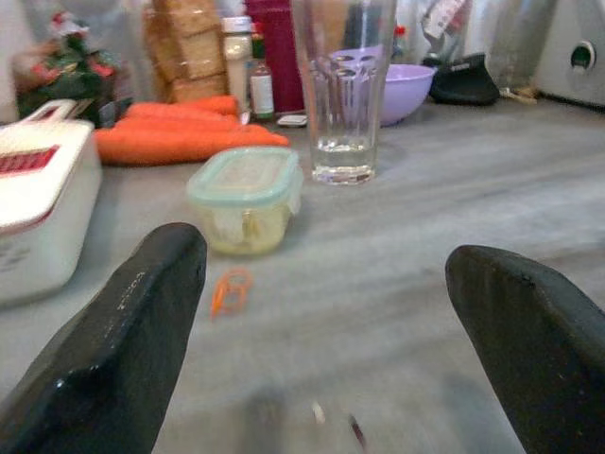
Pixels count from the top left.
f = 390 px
The distance from the camera to the small lidded container at 247,198 is 21.9 centimetres.
The z-distance from the camera to point 5,377 is 16.6 centimetres.
From the lens, point 492,267 is about 8.4 centimetres away.
